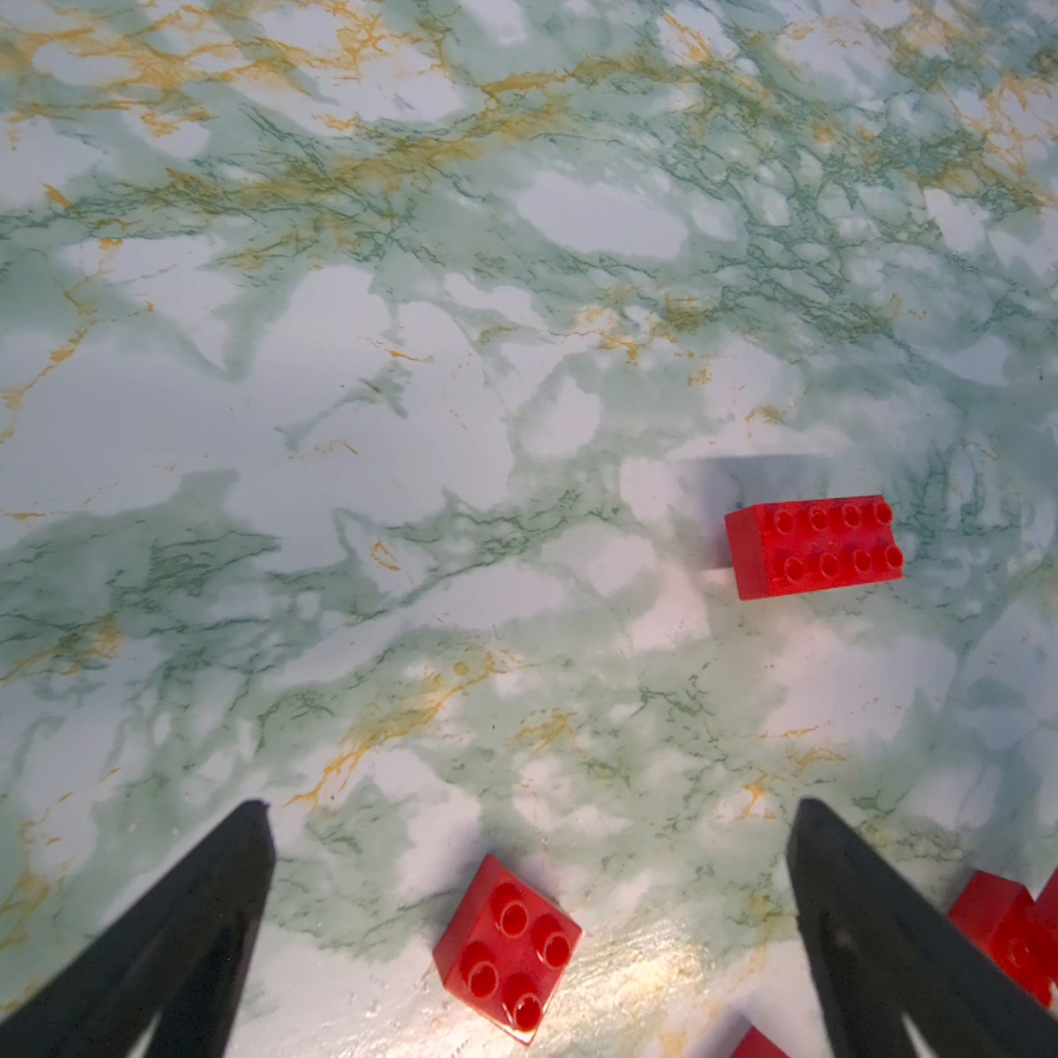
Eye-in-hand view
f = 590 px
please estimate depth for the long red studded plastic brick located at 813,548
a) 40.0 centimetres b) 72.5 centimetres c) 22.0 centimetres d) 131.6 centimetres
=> c
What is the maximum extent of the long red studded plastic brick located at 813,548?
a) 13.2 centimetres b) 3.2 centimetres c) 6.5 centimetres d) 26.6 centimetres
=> c
